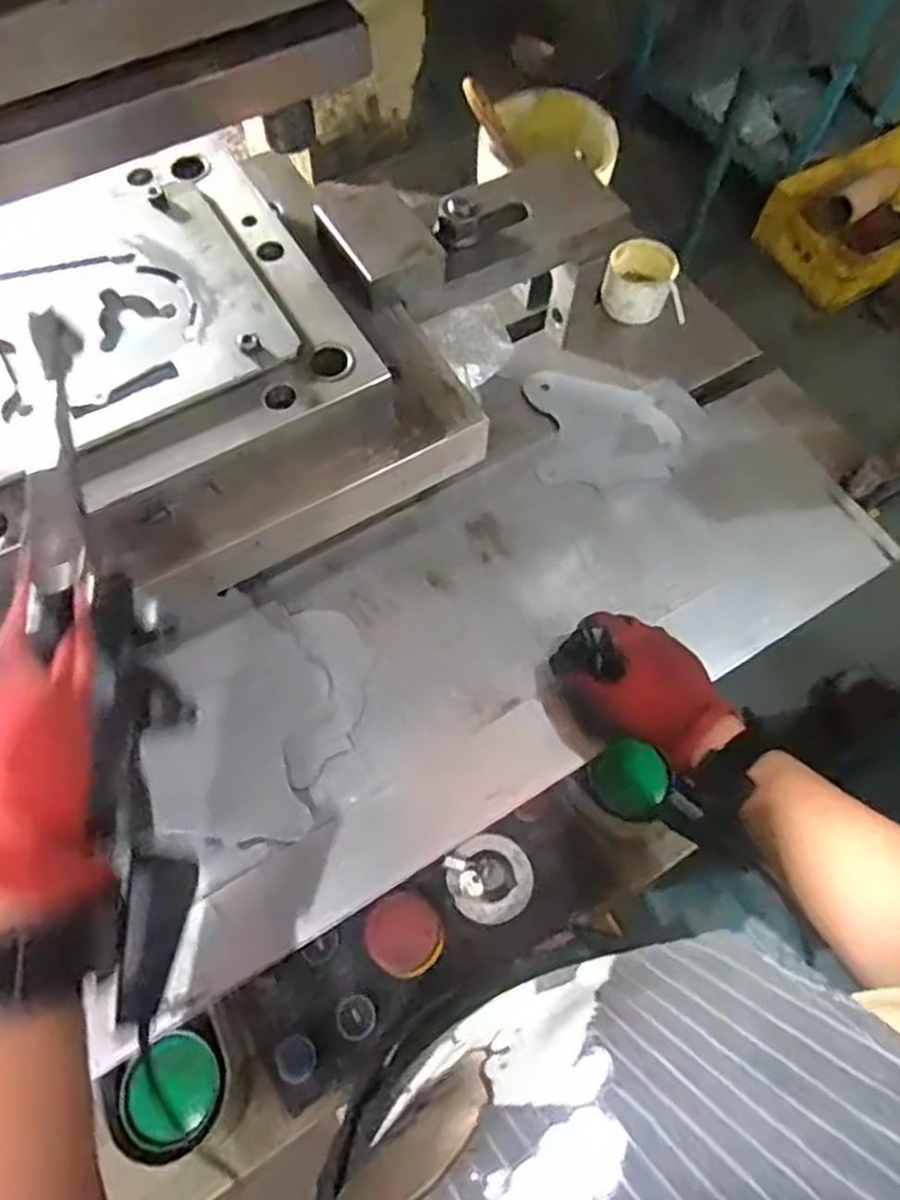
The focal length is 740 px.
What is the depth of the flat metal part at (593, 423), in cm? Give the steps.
Edge pixels: (523, 381), (670, 475)
True size ≈ 16.3 cm
Apparent size = √((670 − 523)² + (475 − 381)²) = 174 px
Depth = focal length × true size / apparent size = 740 × 16.3 / 174 = 69.3 cm
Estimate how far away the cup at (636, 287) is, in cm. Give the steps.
Edge pixels: (641, 237), (641, 325)
True size ≈ 8.8 cm
Apparent size = 325 − 237 = 88 px
Depth = focal length × true size / apparent size = 740 × 8.8 / 88 = 74.0 cm
